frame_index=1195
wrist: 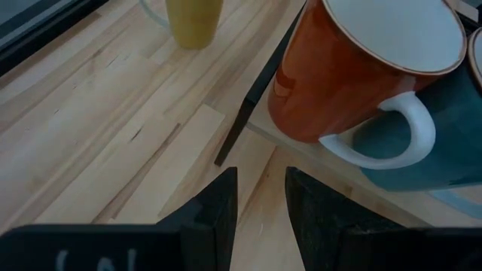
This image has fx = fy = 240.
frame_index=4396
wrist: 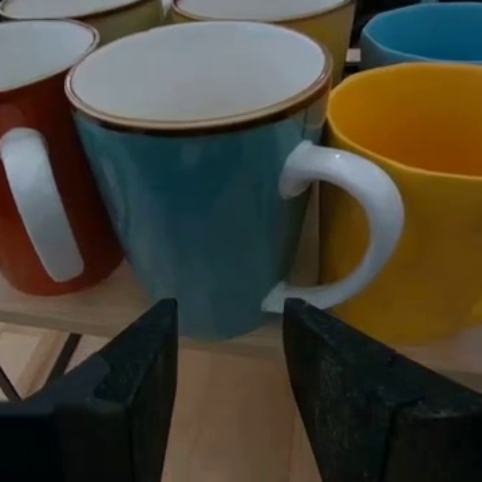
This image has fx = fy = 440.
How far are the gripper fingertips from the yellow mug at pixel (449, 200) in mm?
75 millimeters
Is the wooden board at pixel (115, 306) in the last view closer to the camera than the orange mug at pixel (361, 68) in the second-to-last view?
no
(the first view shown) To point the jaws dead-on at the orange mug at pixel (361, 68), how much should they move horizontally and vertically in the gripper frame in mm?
50 millimeters to the right / 47 millimeters up
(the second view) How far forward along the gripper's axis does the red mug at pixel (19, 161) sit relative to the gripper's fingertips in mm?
52 millimeters
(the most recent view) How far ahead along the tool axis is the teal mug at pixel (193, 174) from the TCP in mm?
37 millimeters
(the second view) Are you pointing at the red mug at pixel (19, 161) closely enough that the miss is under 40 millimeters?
no
